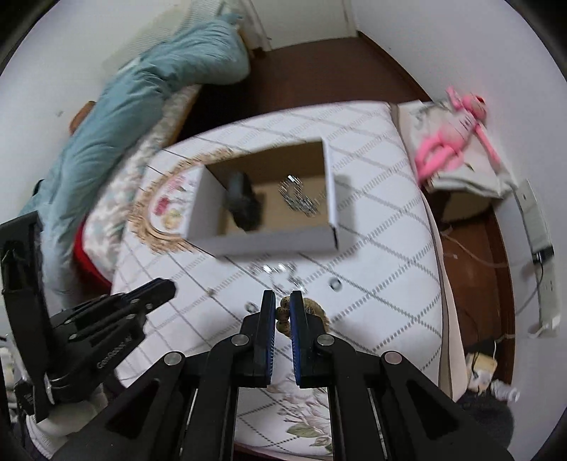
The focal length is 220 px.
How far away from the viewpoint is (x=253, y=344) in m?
0.076

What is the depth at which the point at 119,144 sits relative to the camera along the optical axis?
0.441m

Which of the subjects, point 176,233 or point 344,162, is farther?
point 176,233

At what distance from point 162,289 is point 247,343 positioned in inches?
4.94

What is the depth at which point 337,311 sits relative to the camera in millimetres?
233

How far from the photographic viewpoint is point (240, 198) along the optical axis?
267mm

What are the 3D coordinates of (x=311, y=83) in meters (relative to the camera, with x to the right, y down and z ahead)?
(0.181, -0.967, 1.083)

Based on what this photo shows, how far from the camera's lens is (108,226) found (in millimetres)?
413

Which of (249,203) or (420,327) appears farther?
(249,203)

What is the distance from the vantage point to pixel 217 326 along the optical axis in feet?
0.876

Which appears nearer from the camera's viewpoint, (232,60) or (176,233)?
(176,233)

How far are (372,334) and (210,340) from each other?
20.5cm

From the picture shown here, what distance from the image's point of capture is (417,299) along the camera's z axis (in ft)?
0.682

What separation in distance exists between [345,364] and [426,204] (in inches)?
12.52

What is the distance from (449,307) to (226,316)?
11.64 inches

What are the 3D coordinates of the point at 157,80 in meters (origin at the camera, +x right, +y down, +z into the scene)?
(-0.414, -0.534, 0.490)

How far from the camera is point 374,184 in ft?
0.895

